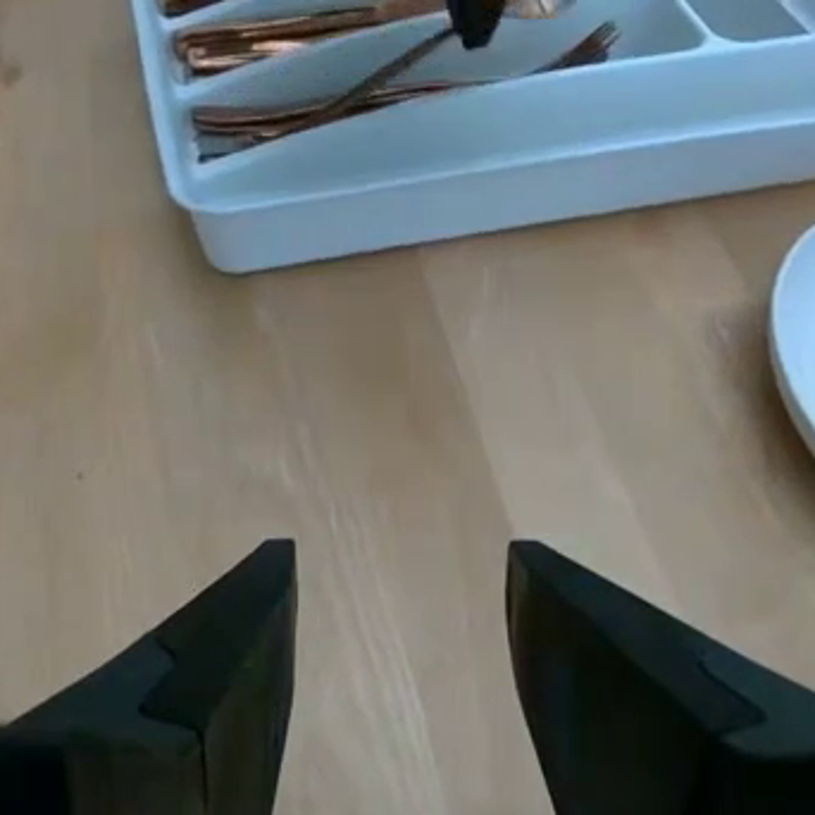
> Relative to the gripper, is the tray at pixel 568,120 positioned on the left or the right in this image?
right
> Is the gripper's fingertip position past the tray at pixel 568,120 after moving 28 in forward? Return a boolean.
True
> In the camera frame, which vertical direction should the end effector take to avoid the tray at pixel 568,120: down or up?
down
